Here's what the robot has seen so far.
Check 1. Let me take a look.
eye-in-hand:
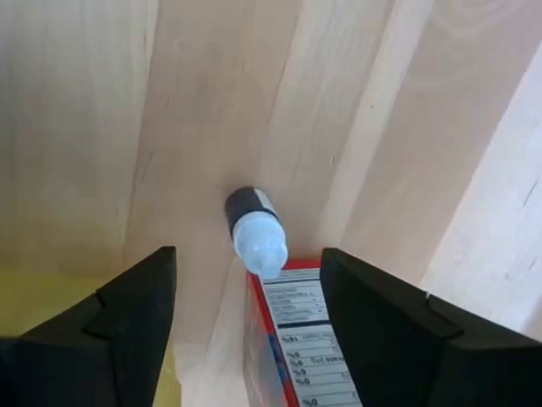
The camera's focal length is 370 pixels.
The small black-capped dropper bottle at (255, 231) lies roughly 1.5 cm from the fingertips.
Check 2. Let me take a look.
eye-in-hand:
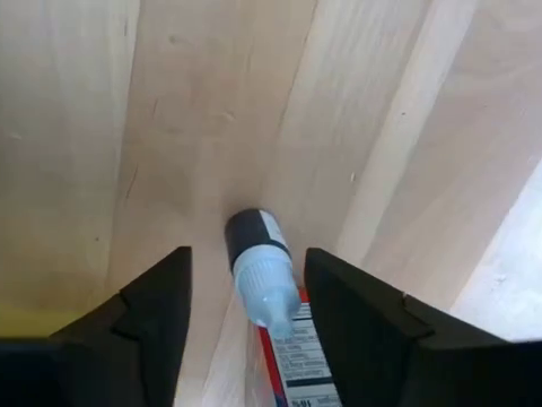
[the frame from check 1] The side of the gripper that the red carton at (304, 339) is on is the right.
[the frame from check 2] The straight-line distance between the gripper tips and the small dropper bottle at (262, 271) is 1.2 cm.
